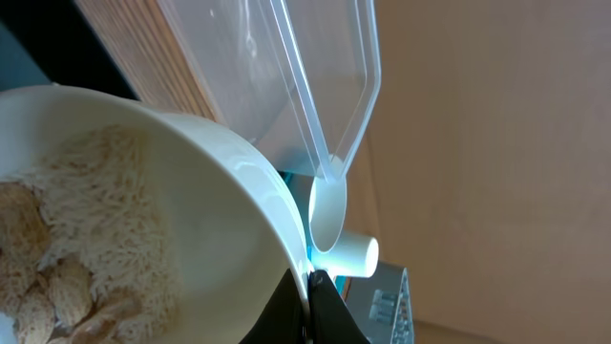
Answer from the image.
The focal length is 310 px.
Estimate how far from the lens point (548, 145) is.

~56.1 cm

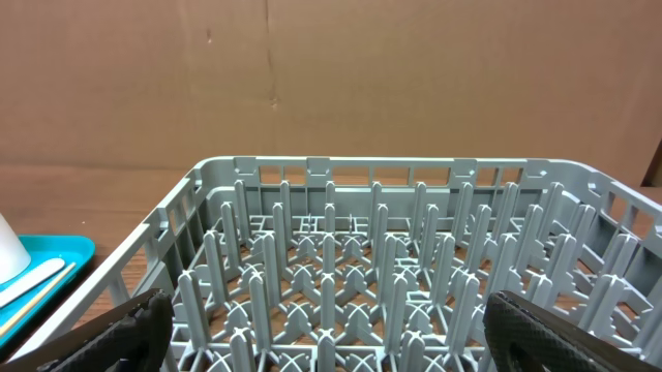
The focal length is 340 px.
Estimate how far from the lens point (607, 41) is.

~51.3 cm

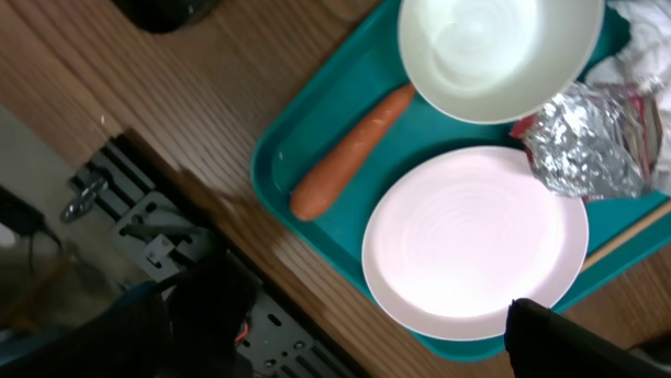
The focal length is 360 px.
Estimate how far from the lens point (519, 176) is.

~28.8 cm

